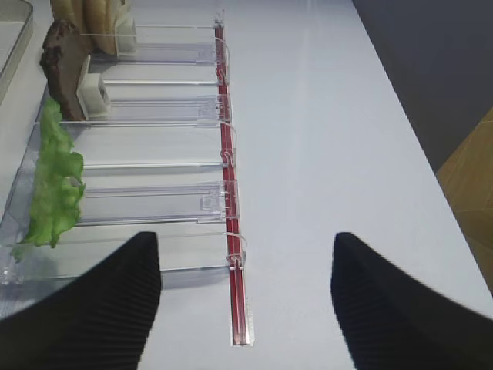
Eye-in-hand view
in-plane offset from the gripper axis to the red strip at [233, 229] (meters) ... left by 0.012, then down by 0.088
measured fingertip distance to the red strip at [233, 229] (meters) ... 0.202
